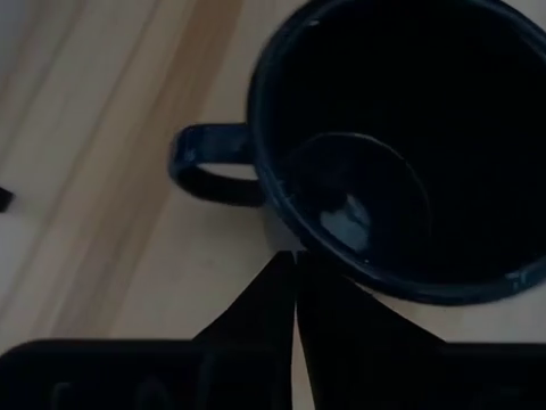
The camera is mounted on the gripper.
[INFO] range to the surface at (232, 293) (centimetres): 17
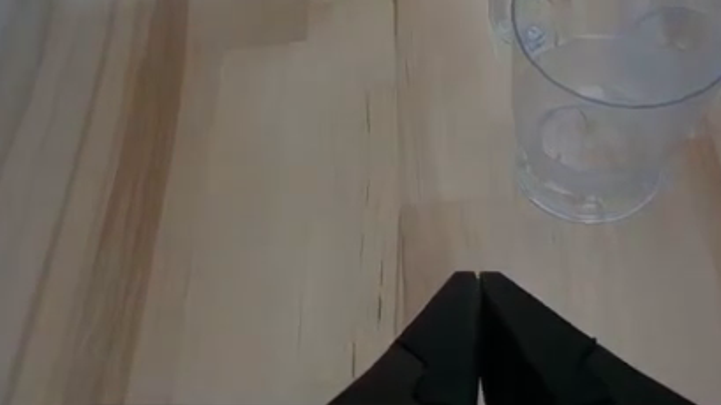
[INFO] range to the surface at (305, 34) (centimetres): 31
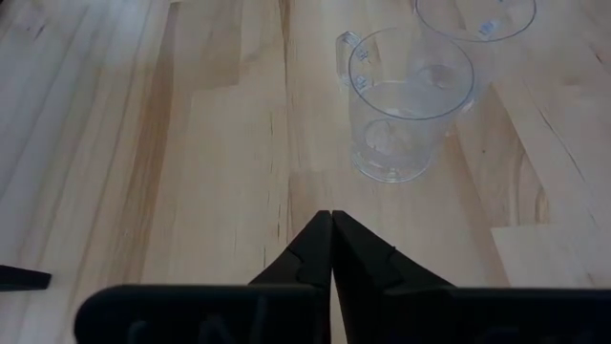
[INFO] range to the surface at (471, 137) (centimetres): 25
